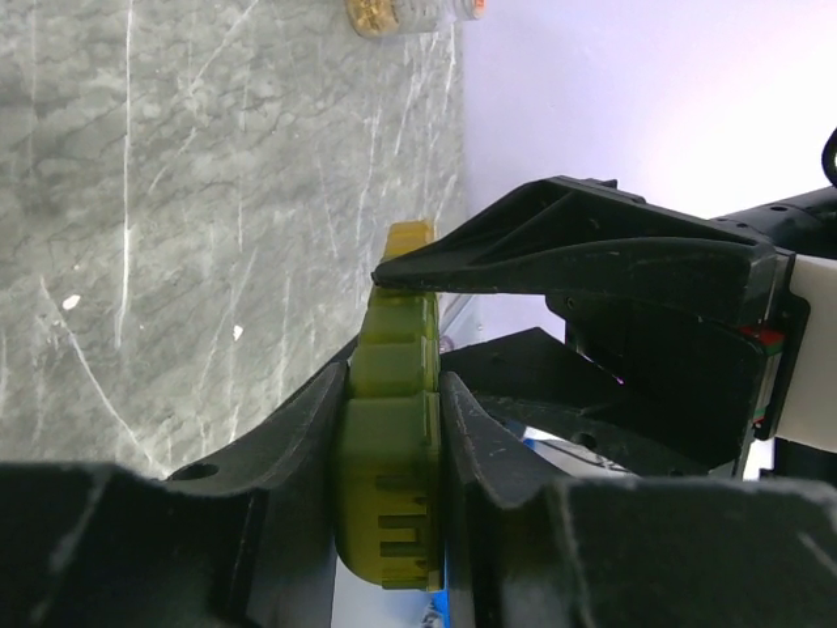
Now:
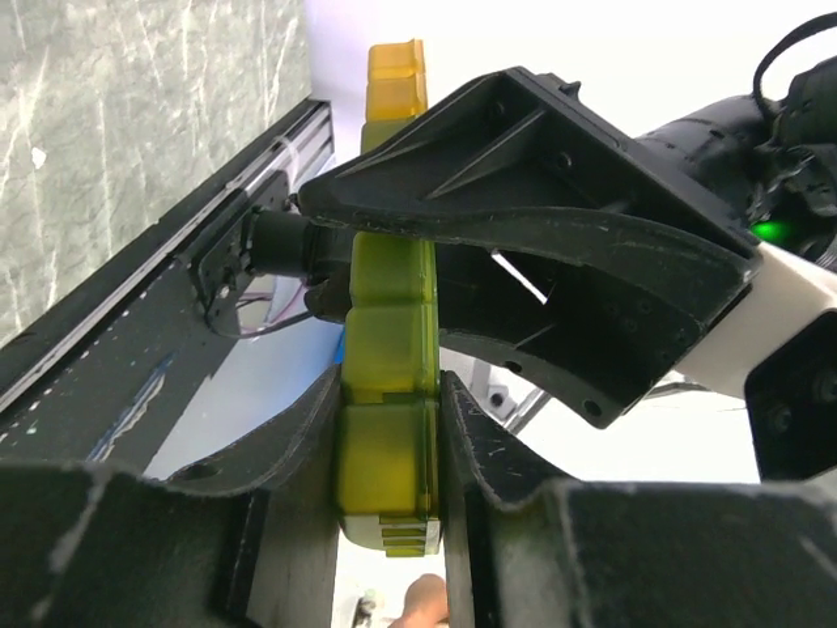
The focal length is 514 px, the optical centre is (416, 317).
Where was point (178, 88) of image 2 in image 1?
[350, 255]
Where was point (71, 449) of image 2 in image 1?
hidden
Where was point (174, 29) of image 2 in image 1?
[352, 209]
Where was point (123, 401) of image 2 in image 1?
hidden
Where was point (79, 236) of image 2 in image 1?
[257, 390]
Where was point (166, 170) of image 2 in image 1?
[332, 325]
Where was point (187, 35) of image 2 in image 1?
[362, 211]
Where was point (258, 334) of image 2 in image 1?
hidden
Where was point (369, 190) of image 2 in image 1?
moved
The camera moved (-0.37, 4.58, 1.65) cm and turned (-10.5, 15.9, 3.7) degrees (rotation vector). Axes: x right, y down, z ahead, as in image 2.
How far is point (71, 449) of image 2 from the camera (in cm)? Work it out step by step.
Same point in image 1: hidden, so can't triangulate
Depth by eye: about 30.1 cm
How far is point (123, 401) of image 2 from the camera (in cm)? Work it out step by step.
Same point in image 1: hidden, so can't triangulate
Depth by eye: about 34.4 cm
